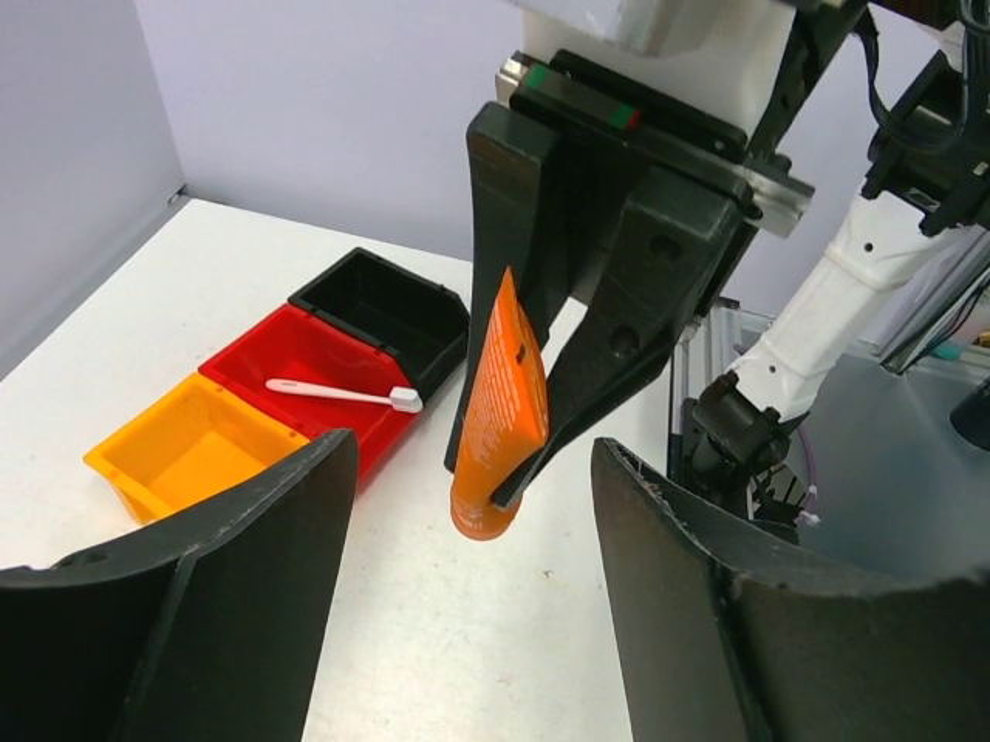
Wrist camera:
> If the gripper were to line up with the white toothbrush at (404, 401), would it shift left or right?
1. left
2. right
1.
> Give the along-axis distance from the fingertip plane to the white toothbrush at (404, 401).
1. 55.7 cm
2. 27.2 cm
2.
